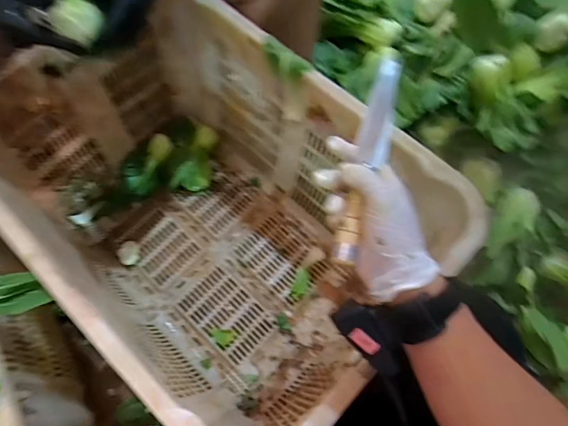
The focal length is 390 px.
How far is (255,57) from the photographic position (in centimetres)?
65.0

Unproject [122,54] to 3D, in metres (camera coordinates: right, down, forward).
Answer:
(-0.301, -0.292, 0.717)

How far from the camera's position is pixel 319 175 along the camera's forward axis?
35.8 centimetres

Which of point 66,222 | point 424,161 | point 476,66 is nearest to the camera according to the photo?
point 424,161

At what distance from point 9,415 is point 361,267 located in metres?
0.398

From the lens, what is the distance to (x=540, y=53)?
71.6 centimetres

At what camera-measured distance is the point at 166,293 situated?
792 mm

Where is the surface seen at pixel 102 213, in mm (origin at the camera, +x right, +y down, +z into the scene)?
(-413, 0, 848)

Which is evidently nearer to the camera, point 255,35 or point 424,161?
point 424,161

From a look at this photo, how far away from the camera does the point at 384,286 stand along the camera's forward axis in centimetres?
32.6

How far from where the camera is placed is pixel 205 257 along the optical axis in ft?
2.713

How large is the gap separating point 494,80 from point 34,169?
81.9cm

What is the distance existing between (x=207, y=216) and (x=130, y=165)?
0.683 feet

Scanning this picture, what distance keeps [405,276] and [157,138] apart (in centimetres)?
71.5

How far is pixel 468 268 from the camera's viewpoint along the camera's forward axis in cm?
69.2

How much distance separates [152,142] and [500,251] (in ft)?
2.367

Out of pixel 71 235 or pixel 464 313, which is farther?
pixel 71 235

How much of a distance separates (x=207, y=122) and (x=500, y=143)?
58.1 cm

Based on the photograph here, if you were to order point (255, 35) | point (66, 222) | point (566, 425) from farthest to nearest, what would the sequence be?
point (66, 222) > point (255, 35) > point (566, 425)

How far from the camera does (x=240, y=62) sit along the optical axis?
0.693 m

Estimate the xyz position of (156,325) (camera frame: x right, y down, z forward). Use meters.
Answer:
(-0.257, 0.226, 0.748)

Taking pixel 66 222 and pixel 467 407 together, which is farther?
pixel 66 222

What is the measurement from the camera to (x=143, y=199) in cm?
86.4
